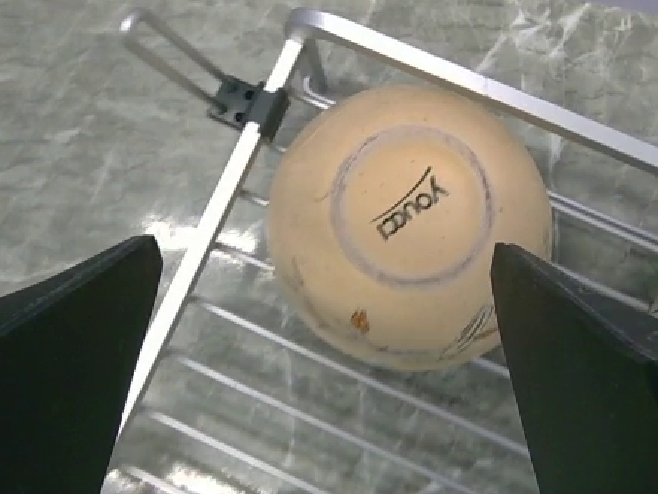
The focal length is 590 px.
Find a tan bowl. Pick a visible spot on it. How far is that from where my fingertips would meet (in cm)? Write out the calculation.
Where the fingertips would meet: at (323, 253), depth ≈ 14.9 cm
Tan bowl: at (397, 191), depth ≈ 17.4 cm
Forward = object depth - fingertip depth = 17.4 - 14.9 = 2.5 cm
Right of the fingertips ≈ 2.1 cm
Down from the fingertips ≈ -1.5 cm
Distance = √(forward² + right² + down²) = √(2.5² + 2.1² + (-1.5)²) = 3.6 cm
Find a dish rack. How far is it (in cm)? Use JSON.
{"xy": [430, 490], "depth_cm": 26.5}
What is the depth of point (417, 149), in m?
0.175
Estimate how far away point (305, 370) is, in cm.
27.4
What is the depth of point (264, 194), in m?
0.285
